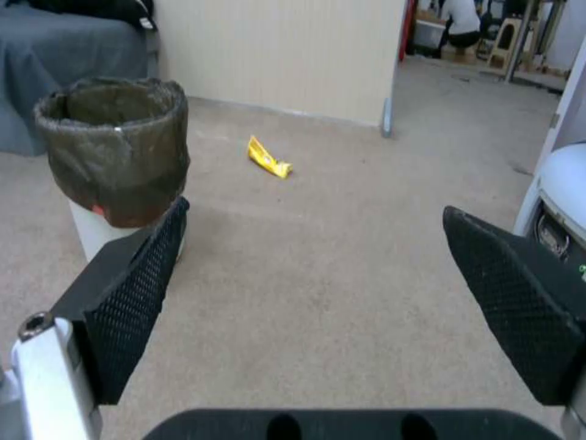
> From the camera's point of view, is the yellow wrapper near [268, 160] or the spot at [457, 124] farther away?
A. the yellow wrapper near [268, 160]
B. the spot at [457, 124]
B
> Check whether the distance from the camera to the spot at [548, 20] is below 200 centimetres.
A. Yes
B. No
B
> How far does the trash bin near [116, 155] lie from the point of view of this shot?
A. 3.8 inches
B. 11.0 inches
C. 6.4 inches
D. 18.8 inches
D
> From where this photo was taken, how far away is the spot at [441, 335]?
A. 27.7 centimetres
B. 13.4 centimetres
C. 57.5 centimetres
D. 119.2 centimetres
C
